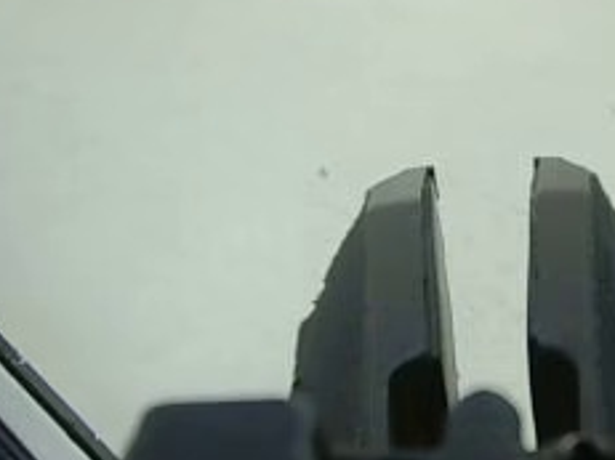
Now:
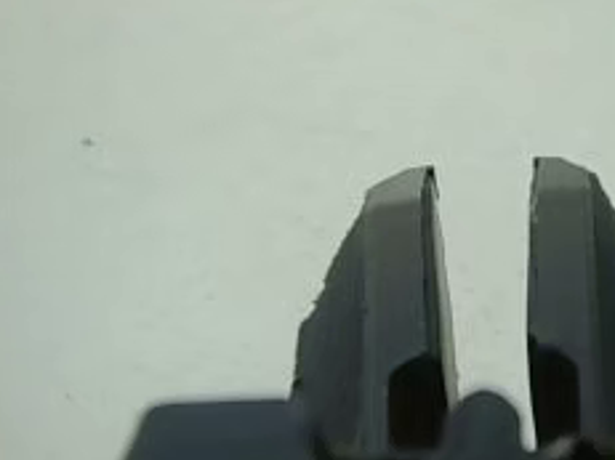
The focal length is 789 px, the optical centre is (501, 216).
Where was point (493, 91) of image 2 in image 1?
out of view
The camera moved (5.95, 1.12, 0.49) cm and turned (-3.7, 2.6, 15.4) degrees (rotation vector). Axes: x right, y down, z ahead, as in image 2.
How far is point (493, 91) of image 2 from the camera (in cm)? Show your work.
Match in image 1: out of view, so can't triangulate
Depth by eye: about 30.6 cm
